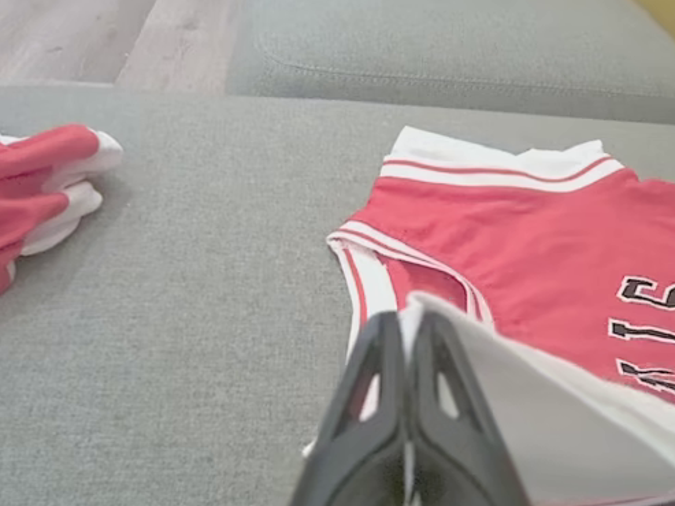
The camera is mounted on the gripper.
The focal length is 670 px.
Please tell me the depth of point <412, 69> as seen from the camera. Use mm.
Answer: It's about 694 mm away.
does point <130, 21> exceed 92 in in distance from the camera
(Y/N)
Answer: N
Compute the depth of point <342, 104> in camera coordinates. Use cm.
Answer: Maybe 55.0 cm.
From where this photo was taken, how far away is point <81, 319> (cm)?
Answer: It's 32.8 cm away.
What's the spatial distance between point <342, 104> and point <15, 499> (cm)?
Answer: The distance is about 38.2 cm.
